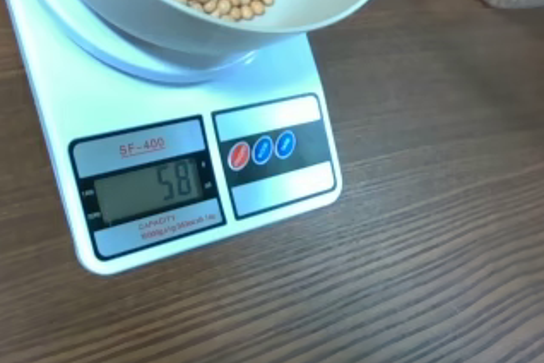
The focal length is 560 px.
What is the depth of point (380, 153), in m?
0.347
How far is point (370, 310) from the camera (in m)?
0.326
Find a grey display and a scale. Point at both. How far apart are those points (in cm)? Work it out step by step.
Grey display: at (146, 190), depth ≈ 25.9 cm
Scale: at (192, 141), depth ≈ 27.0 cm
Offset across the image ≈ 3.2 cm
Depth offset = 27.0 - 25.9 = 1.1 cm
Distance = sqrt(offset across the image^2 + depth offset^2) = sqrt(3.2^2 + 1.1^2) = 3.4 cm
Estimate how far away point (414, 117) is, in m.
0.364
